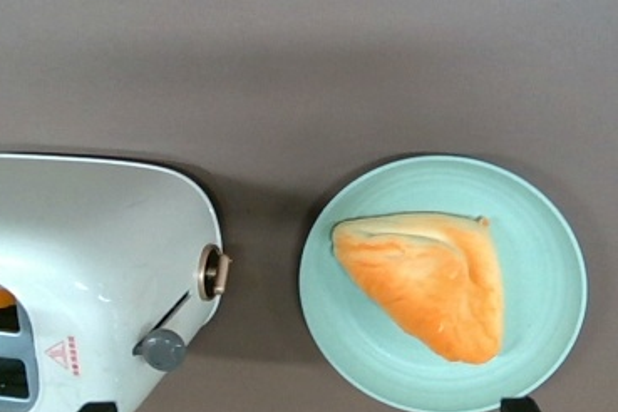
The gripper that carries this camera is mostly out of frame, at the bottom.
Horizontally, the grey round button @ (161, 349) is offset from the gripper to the left.
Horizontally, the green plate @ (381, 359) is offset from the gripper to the right.
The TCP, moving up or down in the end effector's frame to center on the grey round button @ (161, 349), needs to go 66 mm down.
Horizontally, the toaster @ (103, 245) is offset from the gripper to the left.
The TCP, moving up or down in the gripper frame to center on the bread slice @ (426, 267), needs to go 41 mm down.
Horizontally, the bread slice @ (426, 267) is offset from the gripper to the right.
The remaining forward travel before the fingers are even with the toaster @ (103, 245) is 200 mm.
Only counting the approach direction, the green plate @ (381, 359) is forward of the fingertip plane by 323 mm.
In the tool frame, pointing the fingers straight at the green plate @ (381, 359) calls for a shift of 26 mm right and 129 mm down.
